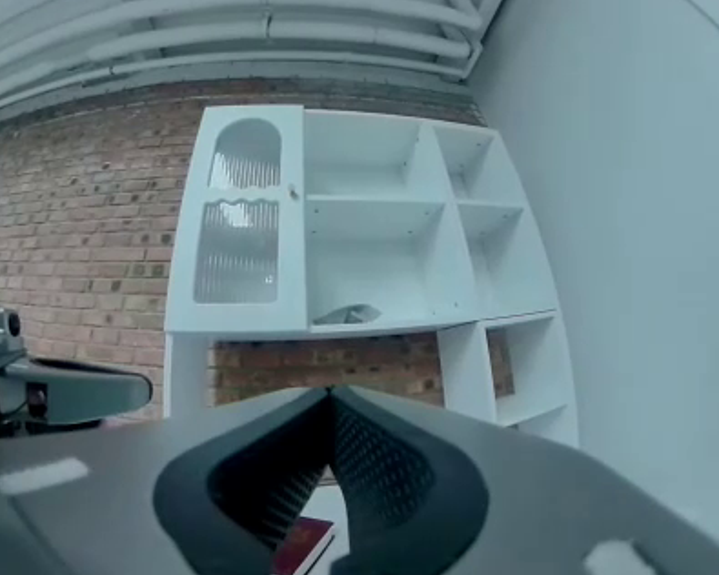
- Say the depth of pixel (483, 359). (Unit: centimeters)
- 63.2 centimetres.
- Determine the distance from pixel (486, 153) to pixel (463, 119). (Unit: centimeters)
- 56.6 centimetres.
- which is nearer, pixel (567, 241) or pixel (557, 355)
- Pixel (557, 355).
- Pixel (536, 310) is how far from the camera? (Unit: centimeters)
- 70.3 centimetres.
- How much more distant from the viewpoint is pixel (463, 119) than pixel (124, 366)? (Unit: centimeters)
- 57.5 centimetres.
